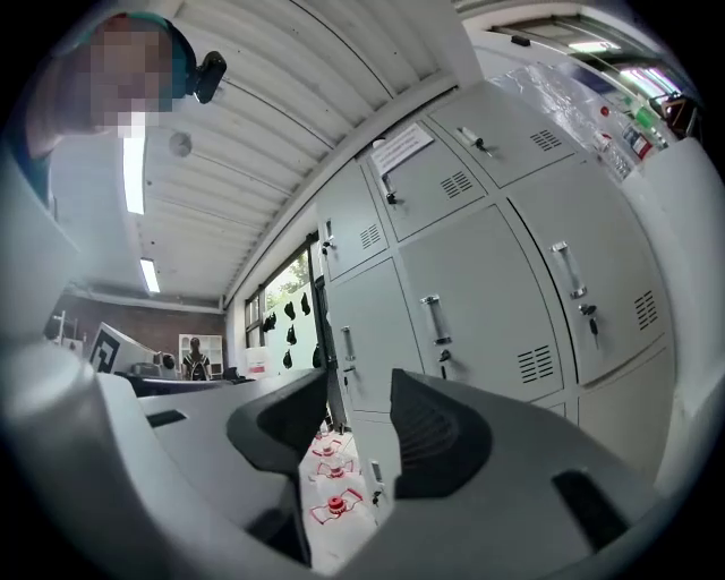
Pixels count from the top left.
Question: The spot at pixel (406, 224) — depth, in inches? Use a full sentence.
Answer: From the viewpoint of this photo, the spot at pixel (406, 224) is 18.0 inches away.

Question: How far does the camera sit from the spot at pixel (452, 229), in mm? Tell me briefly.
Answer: The depth of the spot at pixel (452, 229) is 373 millimetres.

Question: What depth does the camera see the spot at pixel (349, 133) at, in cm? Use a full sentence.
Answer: The spot at pixel (349, 133) is at a depth of 127.2 centimetres.

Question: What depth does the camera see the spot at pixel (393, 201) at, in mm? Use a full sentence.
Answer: The spot at pixel (393, 201) lies at roughly 478 millimetres from the camera.

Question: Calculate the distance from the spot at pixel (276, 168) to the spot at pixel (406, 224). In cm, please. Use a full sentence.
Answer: A string stretched from the spot at pixel (276, 168) to the spot at pixel (406, 224) would measure 173.2 centimetres.

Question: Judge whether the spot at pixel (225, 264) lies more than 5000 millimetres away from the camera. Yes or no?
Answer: no

